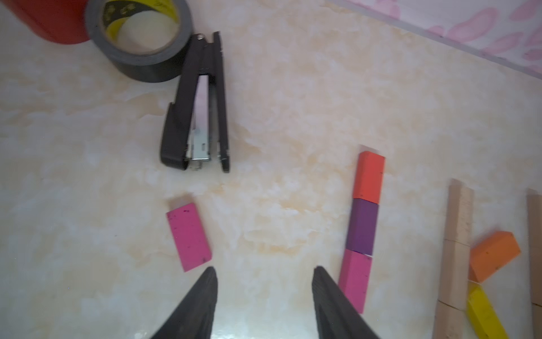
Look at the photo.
1. If the image were flipped vertically, which would be further left, the column or the grey tape roll?
the grey tape roll
2. If a flashlight at the column were aimed straight at the loose pink block at column 188, row 236, which way across the photo would its beam point, left or right?
left
3. If this image were a map with north pointing up, which of the loose pink block at column 188, row 236 or the black stapler would lie further north?
the black stapler
4. Pushing it toward the image centre, which direction does the grey tape roll go: right or left?
right
5. Once the picture is rotated 180 degrees, which would have the smaller top-origin y pixel value, the grey tape roll or the column?
the column
